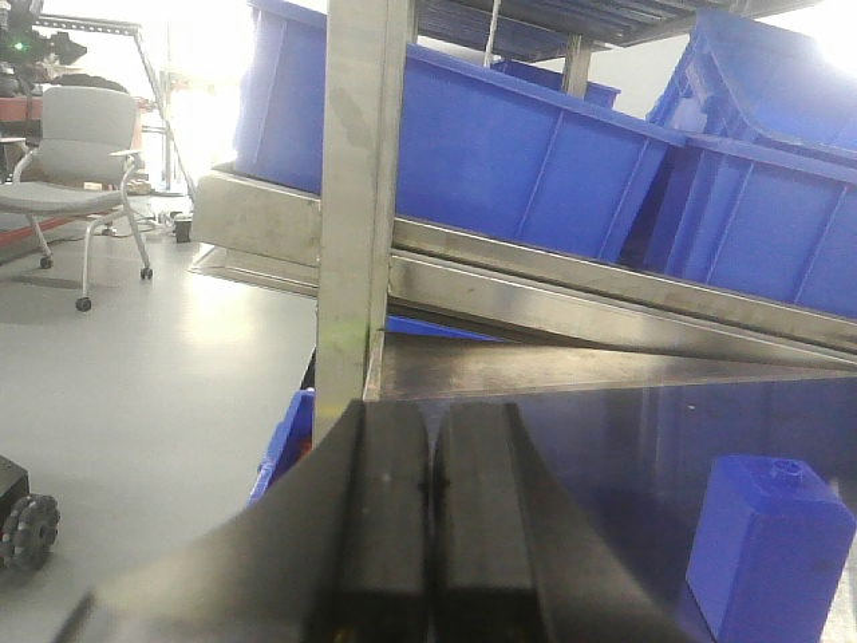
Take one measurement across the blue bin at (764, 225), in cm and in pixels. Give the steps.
Actual size ~ 14.6 cm
Endpoints: (749, 292), (782, 151)
Apparent size = sqrt((782 - 749)**2 + (292 - 151)**2) = 145 px
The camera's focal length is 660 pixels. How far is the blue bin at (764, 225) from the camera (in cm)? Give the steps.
Depth = focal length * actual size / apparent size = 660 * 14.6 / 145 = 66.5 cm
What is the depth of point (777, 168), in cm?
66.0
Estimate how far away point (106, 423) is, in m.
1.741
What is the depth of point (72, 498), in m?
1.442
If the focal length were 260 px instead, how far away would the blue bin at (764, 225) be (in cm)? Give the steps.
Depth = focal length * actual size / apparent size = 260 * 14.6 / 145 = 26.2 cm
